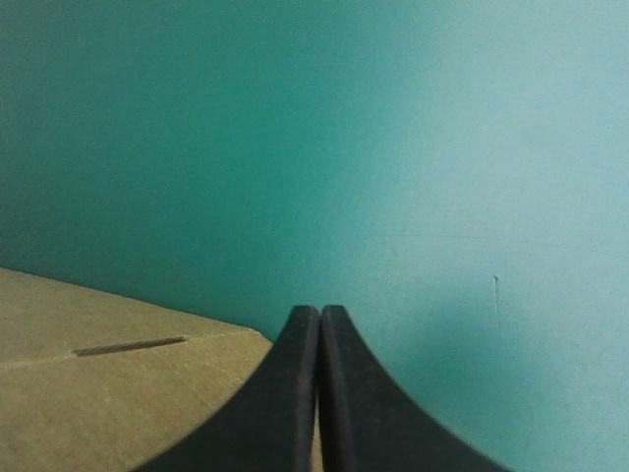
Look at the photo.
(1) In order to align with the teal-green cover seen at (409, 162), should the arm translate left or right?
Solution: right
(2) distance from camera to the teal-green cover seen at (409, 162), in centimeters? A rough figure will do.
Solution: 27 centimetres
